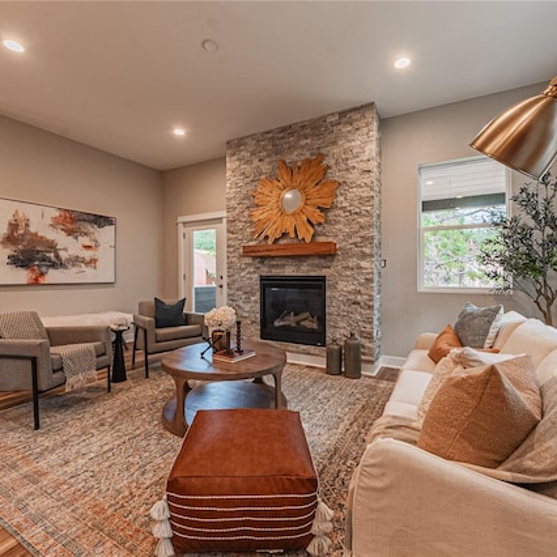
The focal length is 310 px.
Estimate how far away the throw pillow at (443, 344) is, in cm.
239.1
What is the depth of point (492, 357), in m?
1.273
